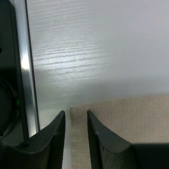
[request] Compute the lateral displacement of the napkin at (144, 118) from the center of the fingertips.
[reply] Roughly 6.9 cm to the right.
